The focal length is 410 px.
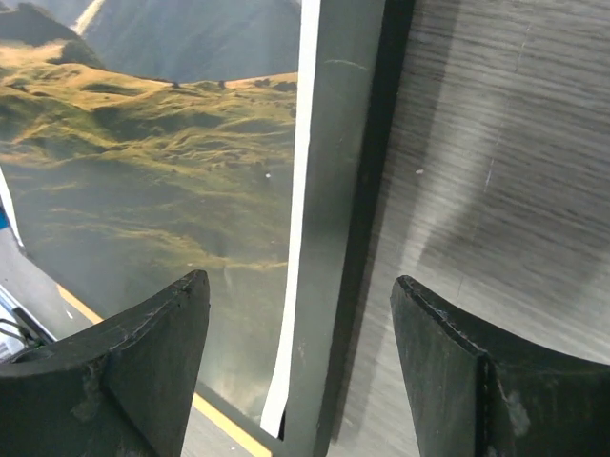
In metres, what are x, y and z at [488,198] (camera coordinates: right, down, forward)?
(0.058, -0.010, 0.130)

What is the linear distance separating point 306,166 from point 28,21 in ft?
0.674

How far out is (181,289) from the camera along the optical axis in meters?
0.122

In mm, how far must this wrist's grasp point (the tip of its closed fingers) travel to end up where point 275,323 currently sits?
62

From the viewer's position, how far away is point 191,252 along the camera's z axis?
0.750 ft

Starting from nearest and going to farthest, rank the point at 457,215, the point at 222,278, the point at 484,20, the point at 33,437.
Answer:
the point at 33,437
the point at 484,20
the point at 457,215
the point at 222,278

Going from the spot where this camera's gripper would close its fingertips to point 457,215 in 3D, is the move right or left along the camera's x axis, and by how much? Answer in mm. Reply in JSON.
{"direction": "right", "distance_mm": 54}

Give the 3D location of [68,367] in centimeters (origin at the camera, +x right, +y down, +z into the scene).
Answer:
(-3.8, 2.2, 6.6)

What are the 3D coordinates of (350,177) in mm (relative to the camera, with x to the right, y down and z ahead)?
(16, -18, 144)

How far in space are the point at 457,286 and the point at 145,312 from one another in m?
0.107

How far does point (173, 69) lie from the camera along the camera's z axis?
0.184 meters

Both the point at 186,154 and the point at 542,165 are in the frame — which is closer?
the point at 542,165

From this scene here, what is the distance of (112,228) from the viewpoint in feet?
0.881

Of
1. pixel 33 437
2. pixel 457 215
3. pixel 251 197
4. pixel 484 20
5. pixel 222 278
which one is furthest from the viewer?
pixel 222 278

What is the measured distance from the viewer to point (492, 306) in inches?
5.75

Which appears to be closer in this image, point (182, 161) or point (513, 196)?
point (513, 196)

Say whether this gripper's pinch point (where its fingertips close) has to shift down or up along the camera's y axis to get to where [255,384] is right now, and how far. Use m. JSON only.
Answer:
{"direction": "down", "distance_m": 0.069}

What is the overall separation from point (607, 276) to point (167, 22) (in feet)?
0.624

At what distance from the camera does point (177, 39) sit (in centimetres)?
17.7

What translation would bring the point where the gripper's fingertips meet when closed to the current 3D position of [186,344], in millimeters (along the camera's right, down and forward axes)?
(-33, 14, -28)

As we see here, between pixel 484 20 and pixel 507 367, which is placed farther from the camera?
pixel 484 20

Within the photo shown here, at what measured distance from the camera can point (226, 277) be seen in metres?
0.217

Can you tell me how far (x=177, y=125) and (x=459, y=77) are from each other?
0.426 ft

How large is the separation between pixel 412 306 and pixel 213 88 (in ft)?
0.392

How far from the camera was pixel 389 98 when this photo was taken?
0.436ft

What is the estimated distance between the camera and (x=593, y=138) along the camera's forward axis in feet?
0.352

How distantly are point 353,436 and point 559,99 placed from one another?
0.204 meters
